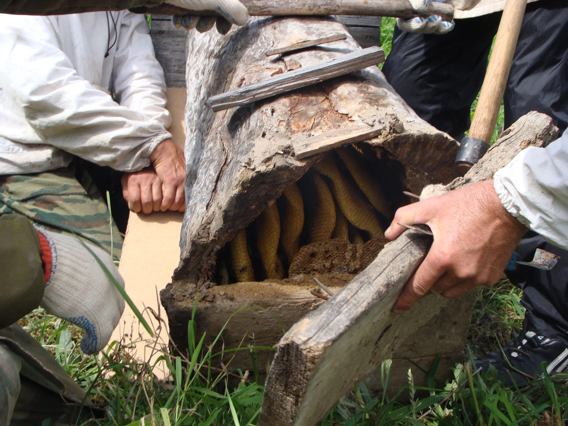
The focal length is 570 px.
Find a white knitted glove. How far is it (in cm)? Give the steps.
Pixel: (80, 288)
Edge pixels: (42, 228), (107, 342)
Size in the image = sqrt((107 - 42)**2 + (342 - 228)**2) = 131 px
Actual size ~ 17.2 cm
Distance from the camera = focal length * actual size / size in the image = 570 * 17.2 / 131 = 74.8 cm
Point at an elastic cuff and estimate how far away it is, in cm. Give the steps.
Pixel: (508, 201)
Edge pixels: (493, 176), (529, 228)
Size in the image = sqrt((529 - 493)**2 + (228 - 176)**2) = 63 px
Actual size ~ 7.1 cm
Distance from the camera = focal length * actual size / size in the image = 570 * 7.1 / 63 = 64.2 cm
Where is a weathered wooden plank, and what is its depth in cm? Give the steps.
Pixel: (298, 79)
Edge pixels: (209, 104), (383, 51)
Size in the image = sqrt((383 - 209)**2 + (104 - 51)**2) = 182 px
Actual size ~ 26.3 cm
Distance from the camera = focal length * actual size / size in the image = 570 * 26.3 / 182 = 82.4 cm
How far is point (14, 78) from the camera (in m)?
1.129
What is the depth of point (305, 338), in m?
0.556
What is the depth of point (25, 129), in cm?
120.9
